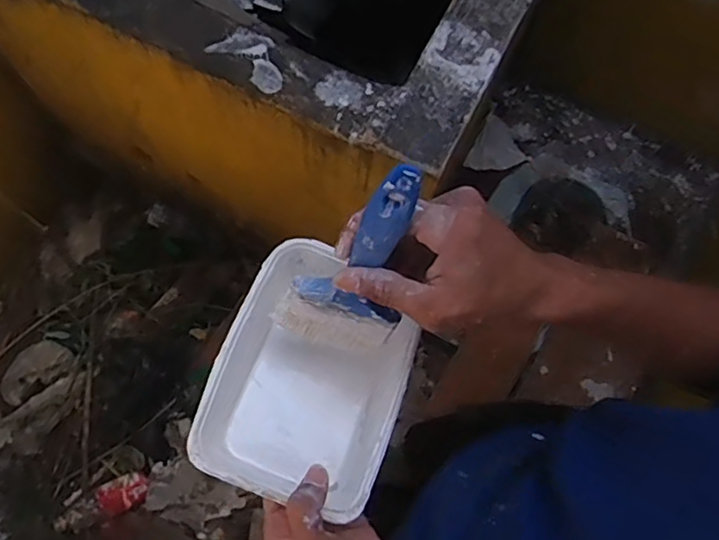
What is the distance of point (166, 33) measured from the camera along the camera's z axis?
77.7 centimetres

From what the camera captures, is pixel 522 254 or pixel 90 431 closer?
pixel 522 254

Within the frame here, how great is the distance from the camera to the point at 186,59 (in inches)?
30.88

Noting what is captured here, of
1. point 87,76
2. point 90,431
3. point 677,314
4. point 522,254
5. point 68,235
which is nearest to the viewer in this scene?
point 522,254

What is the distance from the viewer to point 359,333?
41.3 cm

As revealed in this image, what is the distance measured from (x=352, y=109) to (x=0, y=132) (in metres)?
0.844

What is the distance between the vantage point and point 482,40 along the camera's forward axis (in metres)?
0.796

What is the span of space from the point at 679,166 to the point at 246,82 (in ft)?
4.241

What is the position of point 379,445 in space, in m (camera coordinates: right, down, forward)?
(0.014, 0.118, 0.405)

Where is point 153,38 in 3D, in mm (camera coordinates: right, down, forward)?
(-267, -299, 779)

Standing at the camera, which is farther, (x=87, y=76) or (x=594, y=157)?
(x=594, y=157)

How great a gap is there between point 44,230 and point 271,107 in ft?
3.077

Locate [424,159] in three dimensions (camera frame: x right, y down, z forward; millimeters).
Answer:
(82, -139, 755)

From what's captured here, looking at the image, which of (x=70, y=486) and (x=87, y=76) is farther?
(x=70, y=486)

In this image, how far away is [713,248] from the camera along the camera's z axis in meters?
1.542

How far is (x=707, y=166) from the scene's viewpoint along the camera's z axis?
1555 mm

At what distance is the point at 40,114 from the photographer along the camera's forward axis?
1.270 m

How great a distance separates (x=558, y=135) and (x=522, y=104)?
0.415 ft

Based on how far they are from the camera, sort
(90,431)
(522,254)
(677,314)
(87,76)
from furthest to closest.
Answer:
(90,431) → (87,76) → (677,314) → (522,254)

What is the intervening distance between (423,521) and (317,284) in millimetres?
326

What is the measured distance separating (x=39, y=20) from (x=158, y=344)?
696 millimetres

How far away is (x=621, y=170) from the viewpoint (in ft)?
5.191

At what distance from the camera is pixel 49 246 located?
1.458 m
